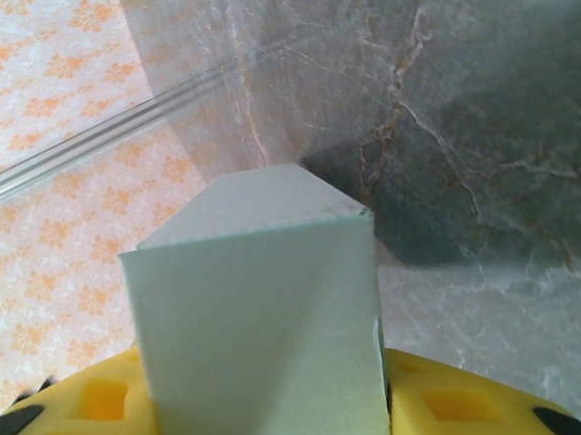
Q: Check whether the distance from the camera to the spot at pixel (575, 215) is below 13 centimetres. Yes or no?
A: Yes
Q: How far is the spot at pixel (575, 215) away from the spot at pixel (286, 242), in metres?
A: 0.061 metres
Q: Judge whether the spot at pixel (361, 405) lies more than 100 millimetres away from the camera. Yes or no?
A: No
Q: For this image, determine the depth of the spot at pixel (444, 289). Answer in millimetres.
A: 144 millimetres
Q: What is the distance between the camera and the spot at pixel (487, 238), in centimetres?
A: 10.8 centimetres
